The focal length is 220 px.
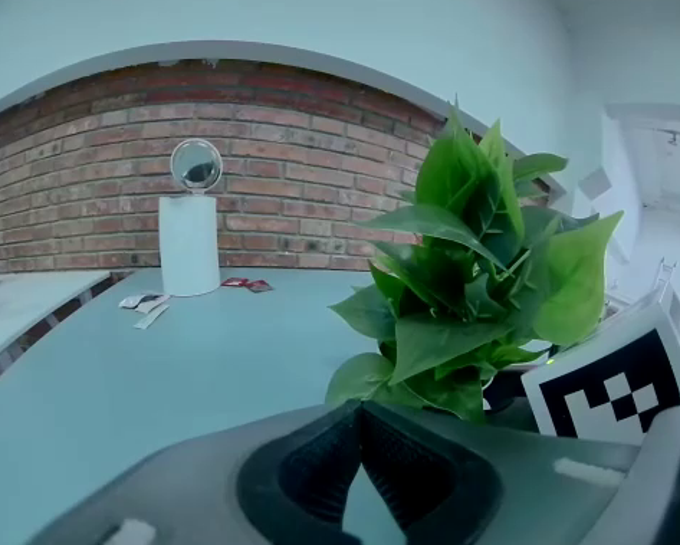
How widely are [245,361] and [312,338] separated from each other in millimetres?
111

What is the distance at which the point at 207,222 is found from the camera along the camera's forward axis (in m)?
0.439

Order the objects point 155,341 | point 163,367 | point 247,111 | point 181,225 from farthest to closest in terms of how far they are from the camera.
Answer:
point 247,111, point 181,225, point 155,341, point 163,367

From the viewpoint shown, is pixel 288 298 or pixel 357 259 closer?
pixel 288 298

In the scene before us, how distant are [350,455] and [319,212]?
0.702 meters

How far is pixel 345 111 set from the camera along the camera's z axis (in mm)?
650

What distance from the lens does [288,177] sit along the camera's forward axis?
2.170ft

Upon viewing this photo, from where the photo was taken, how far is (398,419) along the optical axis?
76 mm

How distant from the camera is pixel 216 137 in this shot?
0.565 meters

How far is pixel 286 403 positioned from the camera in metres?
0.205

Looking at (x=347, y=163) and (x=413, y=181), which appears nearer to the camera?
(x=347, y=163)

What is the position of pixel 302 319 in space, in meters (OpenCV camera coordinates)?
(-0.070, 0.087, 0.393)

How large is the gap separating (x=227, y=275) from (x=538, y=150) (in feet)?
4.785

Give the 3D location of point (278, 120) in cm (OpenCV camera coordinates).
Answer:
(-19.4, -47.3, 60.3)

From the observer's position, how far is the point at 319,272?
28.11 inches

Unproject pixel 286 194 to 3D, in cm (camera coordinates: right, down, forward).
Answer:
(-16.9, -24.8, 67.4)

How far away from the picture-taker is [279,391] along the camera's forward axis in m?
0.220

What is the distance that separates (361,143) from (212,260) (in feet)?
1.949

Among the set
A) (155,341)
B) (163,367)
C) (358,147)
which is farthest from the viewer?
(358,147)

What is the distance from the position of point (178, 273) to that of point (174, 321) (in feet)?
0.440

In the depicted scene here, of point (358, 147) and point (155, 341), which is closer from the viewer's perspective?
point (155, 341)

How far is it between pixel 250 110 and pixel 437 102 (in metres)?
0.607

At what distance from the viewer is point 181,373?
0.221 metres
